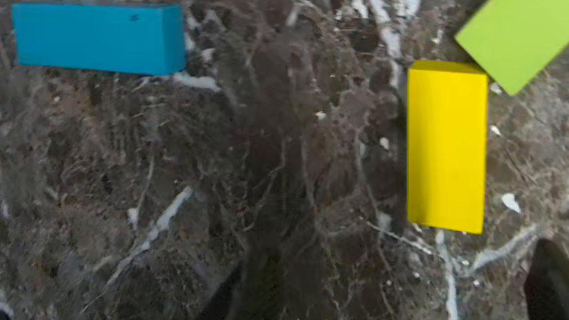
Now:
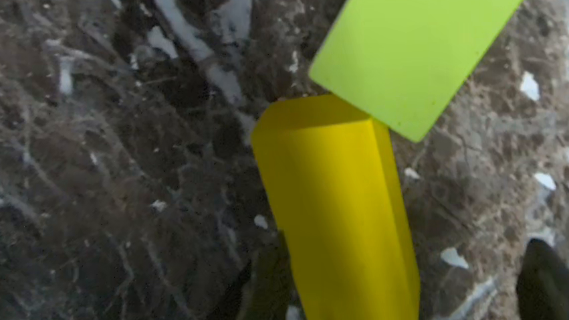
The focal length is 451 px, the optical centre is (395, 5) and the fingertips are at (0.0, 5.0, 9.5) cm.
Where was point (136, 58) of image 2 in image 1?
[340, 13]
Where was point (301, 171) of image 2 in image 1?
[432, 102]
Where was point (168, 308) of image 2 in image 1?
[299, 195]
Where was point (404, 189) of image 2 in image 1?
[488, 140]
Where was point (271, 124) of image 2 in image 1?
[417, 68]
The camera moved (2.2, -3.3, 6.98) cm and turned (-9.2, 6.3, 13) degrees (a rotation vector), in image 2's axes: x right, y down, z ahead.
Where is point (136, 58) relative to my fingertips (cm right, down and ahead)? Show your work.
In image 1: (340, 13)
Lens distortion: small
Without the rotation = (340, 13) rotated by (9.2, -6.3, -13) degrees = (283, -42)
Disparity in x = 283 - 136 = 147 px
Pixels from centre = 283 - 395 = -112 px
Depth = (focal length * move right - pixels from centre * move ahead) / disparity = (451 * 2.2 - (-112) * 6.98) / 147 = (992.2 - (-781.76)) / 147 = 1773.96 / 147 = 12.1 cm
Right of the camera = (x - centre x) * depth / focal length = (136 - 395) * 12.1 / 451 = -6.9 cm
Down from the camera = (y - centre y) * depth / focal length = (58 - 5) * 12.1 / 451 = 1.4 cm
Offset = (right, down, depth) - fingertips = (-6.9, 1.4, 12.1) - (0.0, 5.0, 9.5) = (-6.9, -3.6, 2.6) cm
Between the fingers? no
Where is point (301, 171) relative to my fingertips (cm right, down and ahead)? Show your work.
In image 1: (432, 102)
Lens distortion: small
Without the rotation = (432, 102) rotated by (9.2, -6.3, -13) degrees = (395, 23)
Disparity in y = 23 - 171 = -148 px
Pixels from centre = 23 - 5 = 18 px
Depth = (focal length * move down - pixels from centre * move ahead) / disparity = (451 * (-3.3) - 18 * 6.98) / (-148) = (-1488.3 - 125.64) / (-148) = -1613.94 / (-148) = 10.9 cm
Right of the camera ≈ -2.3 cm
Down from the camera ≈ 3.8 cm
Offset = (right, down, depth) - fingertips = (-2.3, 3.8, 10.9) - (0.0, 5.0, 9.5) = (-2.3, -1.2, 1.4) cm
Between the fingers? no
